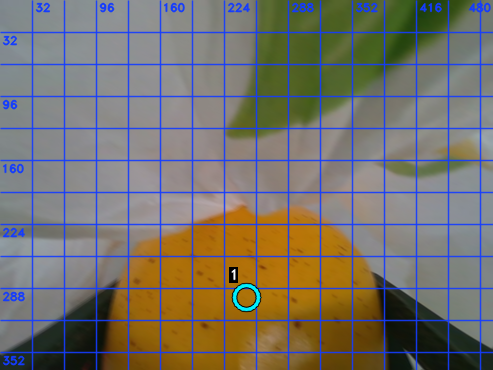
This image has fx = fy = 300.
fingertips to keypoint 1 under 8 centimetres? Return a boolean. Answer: True
